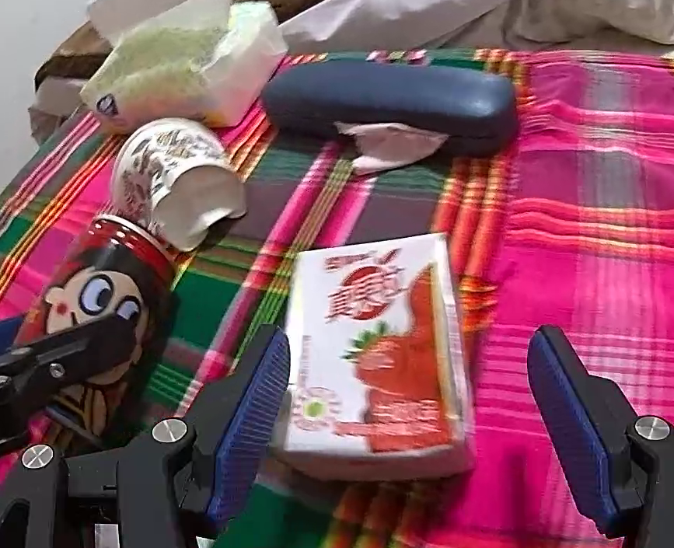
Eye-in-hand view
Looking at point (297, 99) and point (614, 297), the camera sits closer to point (614, 297).
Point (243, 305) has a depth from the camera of 202 mm.
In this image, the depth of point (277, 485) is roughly 150 mm.
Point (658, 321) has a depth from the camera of 141 mm.
